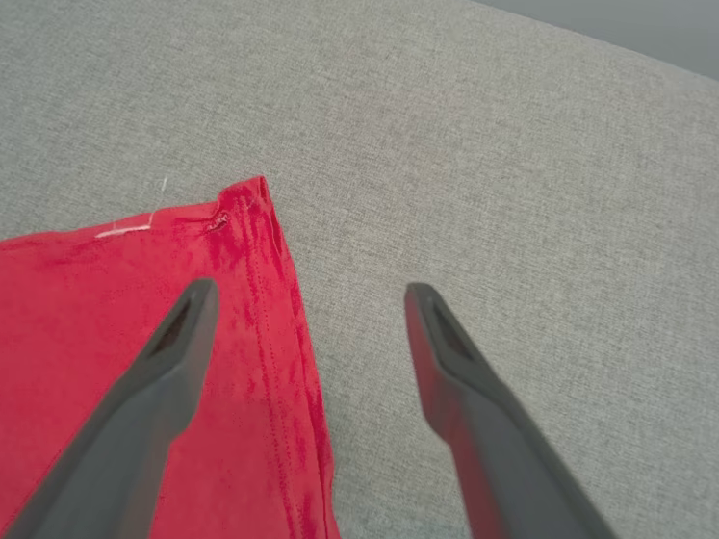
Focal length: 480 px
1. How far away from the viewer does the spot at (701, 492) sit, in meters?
Around 0.239 m.
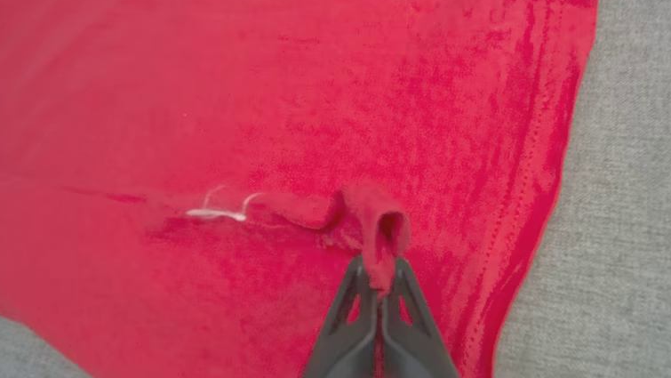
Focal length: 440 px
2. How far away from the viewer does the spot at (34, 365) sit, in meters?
Around 0.186 m.
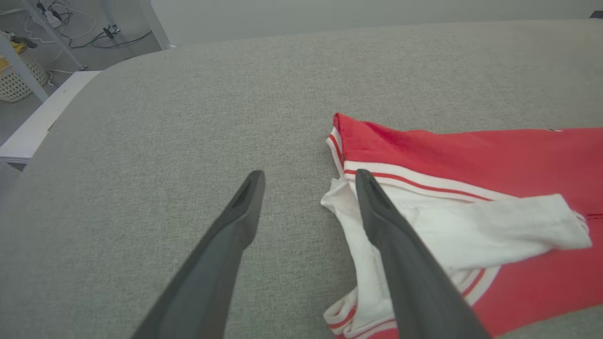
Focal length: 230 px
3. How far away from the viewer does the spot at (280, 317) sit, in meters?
Around 0.148 m.
